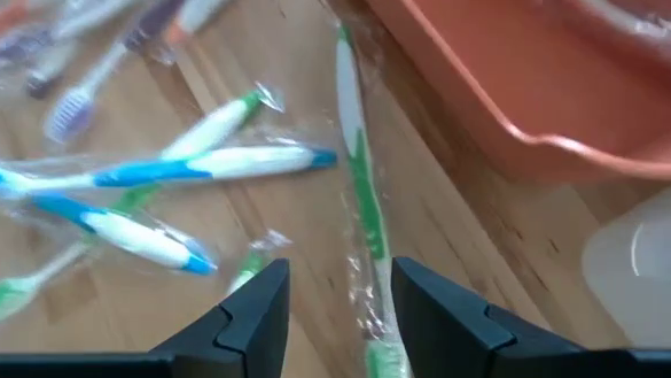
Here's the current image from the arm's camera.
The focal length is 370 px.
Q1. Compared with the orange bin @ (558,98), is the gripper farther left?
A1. yes

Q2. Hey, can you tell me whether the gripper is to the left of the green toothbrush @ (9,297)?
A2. no

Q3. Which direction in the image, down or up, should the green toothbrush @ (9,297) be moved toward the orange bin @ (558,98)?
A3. up

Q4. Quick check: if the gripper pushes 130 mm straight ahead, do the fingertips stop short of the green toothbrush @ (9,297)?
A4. no

